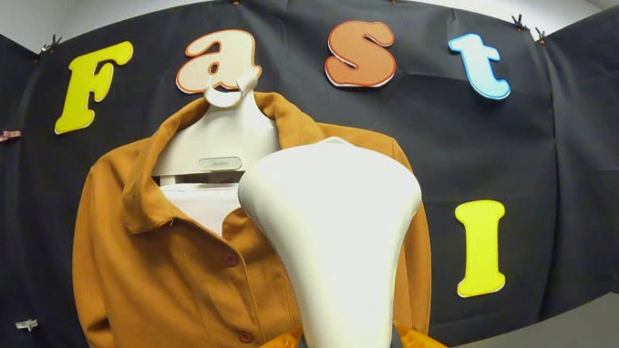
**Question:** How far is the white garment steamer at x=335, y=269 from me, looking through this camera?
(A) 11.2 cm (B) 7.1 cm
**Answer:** (A)

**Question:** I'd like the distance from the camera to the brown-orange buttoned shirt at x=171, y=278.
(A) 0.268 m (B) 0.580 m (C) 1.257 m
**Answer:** (A)

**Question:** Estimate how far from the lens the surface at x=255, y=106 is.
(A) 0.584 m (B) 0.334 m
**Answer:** (B)

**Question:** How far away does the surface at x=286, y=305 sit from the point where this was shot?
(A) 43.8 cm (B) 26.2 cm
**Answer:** (B)

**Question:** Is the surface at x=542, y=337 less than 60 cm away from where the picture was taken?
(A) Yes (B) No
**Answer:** (A)

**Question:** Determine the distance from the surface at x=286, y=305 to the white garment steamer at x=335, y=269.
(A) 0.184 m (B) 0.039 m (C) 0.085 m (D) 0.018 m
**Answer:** (A)

